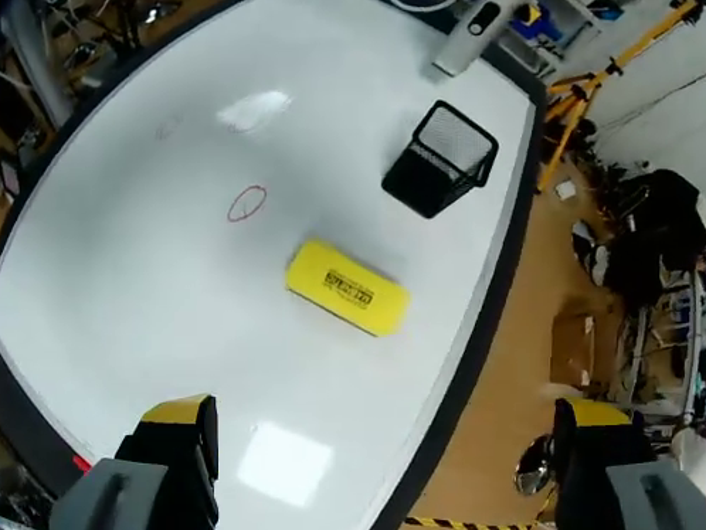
Depth to the eraser at pixel [346, 288], please.

Estimated at 10.4 inches.

Along the viewing direction, how far away is point [306, 442]?

Its depth is about 9.7 inches.

Which is the closer of the two, the holder at pixel [438, 158] or point [376, 240]?

It's the holder at pixel [438, 158].

Relative to the camera, is point [294, 512] nearer than point [458, 291]? Yes or no?

Yes.

Would you say point [549, 411] is behind point [479, 77], depth-wise, from the camera's view? Yes or no?

Yes.

Estimate, in the real 3D scene, the distance from the eraser at pixel [346, 288] to the holder at pixel [438, 158].

Estimated: 5.5 inches.

At what distance from the camera does point [142, 223] appear?

It's roughly 10.0 inches from the lens.

